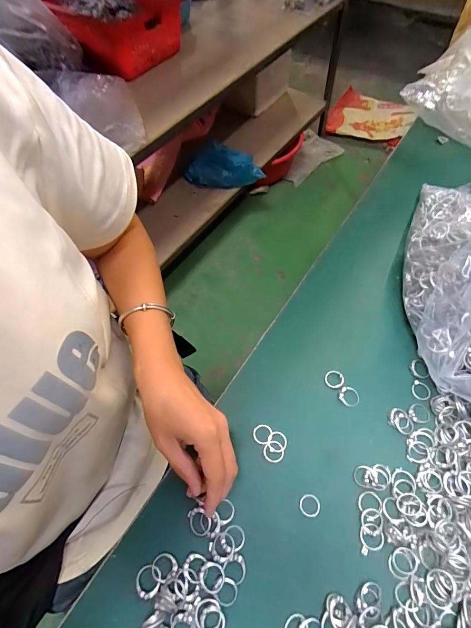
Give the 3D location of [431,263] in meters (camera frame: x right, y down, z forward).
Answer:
(0.232, -0.059, 0.385)

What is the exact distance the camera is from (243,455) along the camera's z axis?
0.33 m

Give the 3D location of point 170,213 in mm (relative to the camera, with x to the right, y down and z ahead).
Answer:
(-243, -377, 1224)

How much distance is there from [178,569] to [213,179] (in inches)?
46.75

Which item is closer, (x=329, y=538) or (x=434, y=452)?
(x=329, y=538)

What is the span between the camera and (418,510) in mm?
295

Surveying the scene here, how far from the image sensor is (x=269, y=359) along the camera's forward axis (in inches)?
15.04

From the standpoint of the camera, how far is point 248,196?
1.47 m

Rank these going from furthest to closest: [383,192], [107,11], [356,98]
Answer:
[356,98] > [107,11] > [383,192]

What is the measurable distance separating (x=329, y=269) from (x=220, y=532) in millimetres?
327

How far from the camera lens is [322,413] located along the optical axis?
350mm

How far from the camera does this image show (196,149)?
1.24 meters

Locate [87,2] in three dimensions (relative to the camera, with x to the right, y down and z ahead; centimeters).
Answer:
(-44.7, -93.7, 98.1)

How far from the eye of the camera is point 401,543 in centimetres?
28.9

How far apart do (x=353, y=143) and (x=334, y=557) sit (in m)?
1.71

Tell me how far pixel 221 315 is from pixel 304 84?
156.2cm

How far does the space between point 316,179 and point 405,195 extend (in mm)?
1096

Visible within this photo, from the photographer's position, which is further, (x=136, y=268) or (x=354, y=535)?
(x=136, y=268)

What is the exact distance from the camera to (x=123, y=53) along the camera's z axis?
90.3cm

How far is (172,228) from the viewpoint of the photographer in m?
1.21

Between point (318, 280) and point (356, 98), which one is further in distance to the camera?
point (356, 98)

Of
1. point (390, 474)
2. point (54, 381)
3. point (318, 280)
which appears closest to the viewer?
point (54, 381)

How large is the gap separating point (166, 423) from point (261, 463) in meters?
0.11
